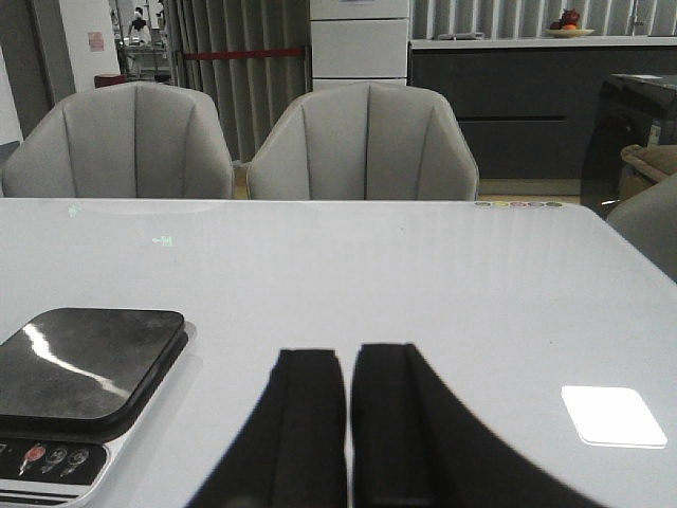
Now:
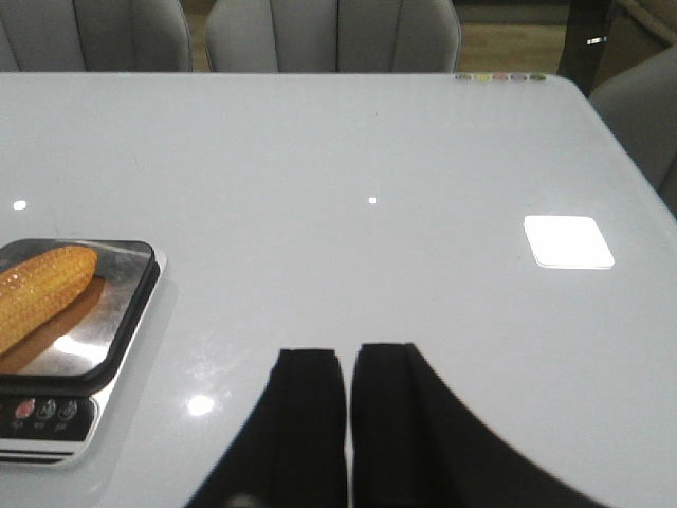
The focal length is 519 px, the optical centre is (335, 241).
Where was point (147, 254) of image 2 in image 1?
[178, 321]
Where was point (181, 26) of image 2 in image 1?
[226, 166]
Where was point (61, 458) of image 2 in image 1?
[65, 500]
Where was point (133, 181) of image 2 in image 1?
[170, 274]
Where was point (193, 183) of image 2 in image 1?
[225, 277]
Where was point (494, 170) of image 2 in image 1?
[518, 273]
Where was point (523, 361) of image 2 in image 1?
[564, 438]
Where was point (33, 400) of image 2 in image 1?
[45, 445]
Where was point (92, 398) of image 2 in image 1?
[105, 445]
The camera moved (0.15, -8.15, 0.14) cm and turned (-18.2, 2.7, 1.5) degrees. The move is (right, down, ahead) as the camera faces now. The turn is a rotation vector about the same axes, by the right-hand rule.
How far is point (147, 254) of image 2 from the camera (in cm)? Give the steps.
Same point in image 1: (178, 321)
Lens distortion: small
Corrected for the turn = (178, 321) rotated by (18.2, -2.7, -1.5) degrees = (151, 159)
Parallax in y = 159 - 254 = -95 px
Pixels from centre = 159 - 241 = -82 px
Depth = (focal length × move down - pixels from centre × move ahead) / parallax = (519 × (-8.15) - (-82) × 0.14) / (-95) = (-4229.85 - (-11.48)) / (-95) = -4218.37 / (-95) = 44.4 cm
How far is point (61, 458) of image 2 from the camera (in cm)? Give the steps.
Same point in image 1: (65, 500)
Lens distortion: small
Corrected for the turn = (65, 500) rotated by (18.2, -2.7, -1.5) degrees = (66, 327)
Parallax in y = 327 - 458 = -131 px
Pixels from centre = 327 - 241 = 86 px
Depth = (focal length × move down - pixels from centre × move ahead) / parallax = (519 × (-8.15) - 86 × 0.14) / (-131) = (-4229.85 - 12.04) / (-131) = -4241.89 / (-131) = 32.4 cm
